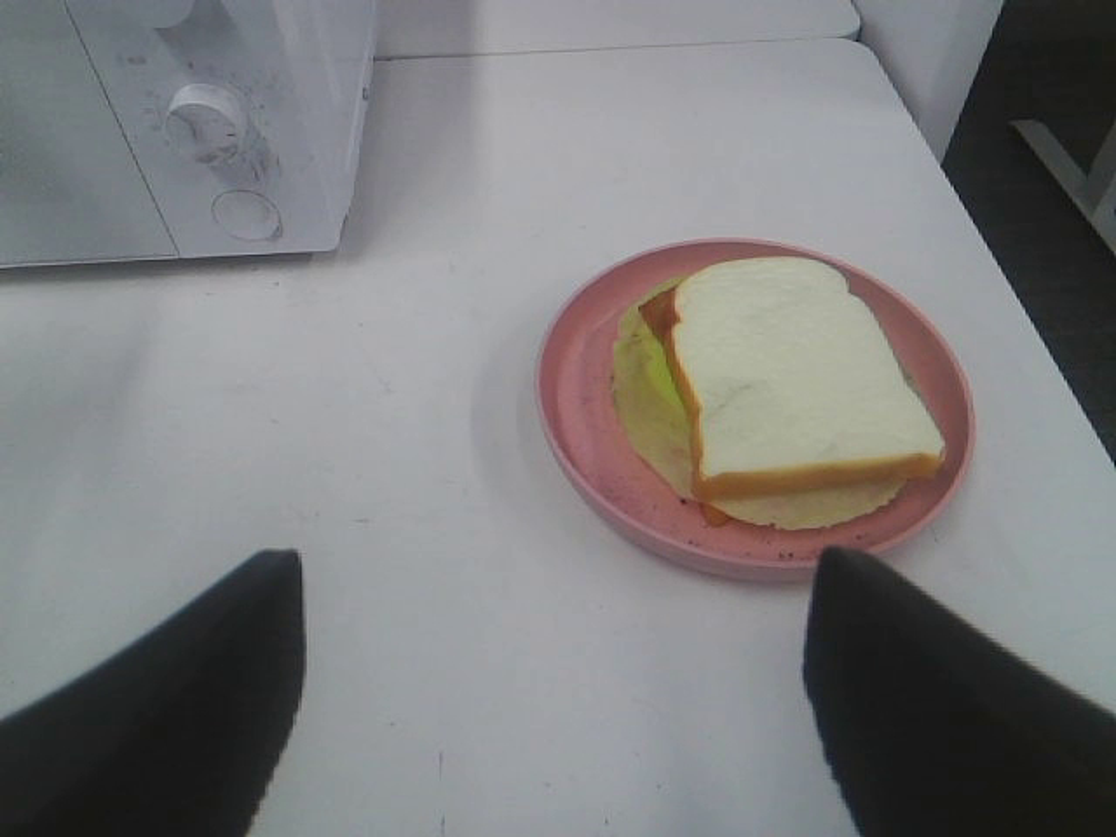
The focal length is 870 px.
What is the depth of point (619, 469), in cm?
42.7
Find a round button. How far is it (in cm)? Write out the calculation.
Location: (246, 213)
Edge pixels: (213, 215), (279, 215)
Size in pixels = 279 - 213 = 66 px
Physical size ~ 3.6 cm
Depth = focal length * physical size / size in pixels = 870 * 3.6 / 66 = 47.5 cm
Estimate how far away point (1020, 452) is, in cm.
44.2
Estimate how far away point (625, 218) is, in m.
0.561
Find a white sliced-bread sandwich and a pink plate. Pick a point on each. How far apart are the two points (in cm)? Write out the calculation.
White sliced-bread sandwich: pixel (799, 401), depth ~ 39.8 cm
Pink plate: pixel (598, 461), depth ~ 43.1 cm
Difference across the image ~ 9.5 cm
Depth difference = 43.1 - 39.8 = 3.3 cm
Straight-line distance = sqrt(difference across the image**2 + depth difference**2) = sqrt(9.5**2 + 3.3**2) = 10.1 cm
